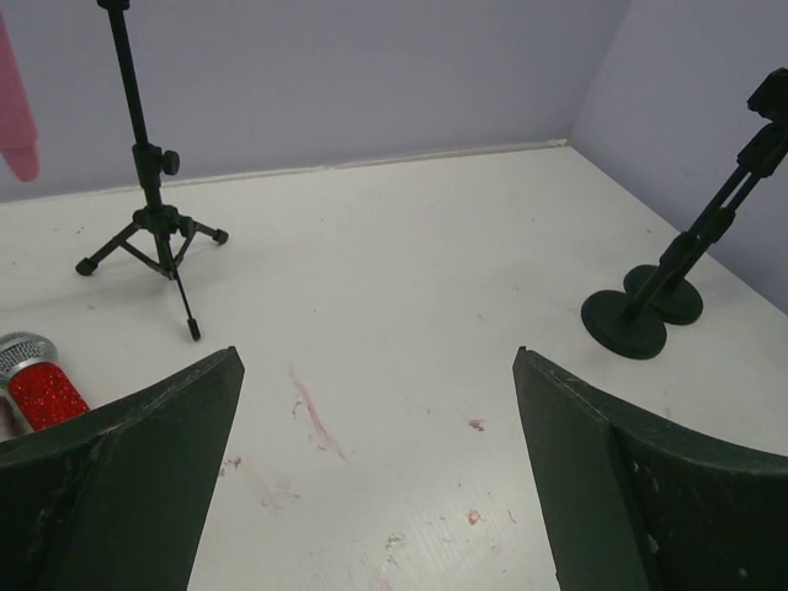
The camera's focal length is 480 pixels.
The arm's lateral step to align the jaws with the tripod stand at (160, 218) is 22.3 centimetres to the left.
